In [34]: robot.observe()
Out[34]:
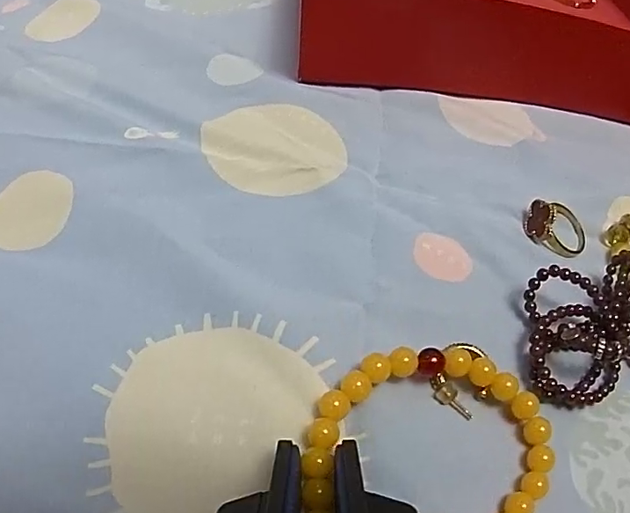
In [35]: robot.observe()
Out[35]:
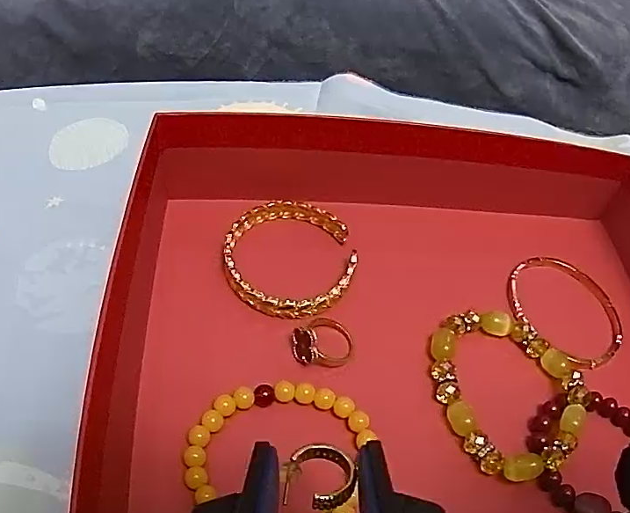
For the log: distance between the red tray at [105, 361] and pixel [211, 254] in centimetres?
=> 9.2
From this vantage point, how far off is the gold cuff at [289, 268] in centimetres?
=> 23.0
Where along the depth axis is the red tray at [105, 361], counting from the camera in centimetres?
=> 14.6
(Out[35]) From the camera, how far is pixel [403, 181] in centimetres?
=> 25.4
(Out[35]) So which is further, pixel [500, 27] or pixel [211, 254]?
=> pixel [500, 27]
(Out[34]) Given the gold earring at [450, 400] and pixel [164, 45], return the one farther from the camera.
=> pixel [164, 45]
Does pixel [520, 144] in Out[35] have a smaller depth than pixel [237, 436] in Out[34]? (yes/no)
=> no
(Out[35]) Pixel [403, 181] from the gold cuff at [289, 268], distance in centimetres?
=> 7.1
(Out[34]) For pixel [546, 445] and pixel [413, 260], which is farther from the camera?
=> pixel [413, 260]
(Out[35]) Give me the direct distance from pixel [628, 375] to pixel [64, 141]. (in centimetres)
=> 31.6
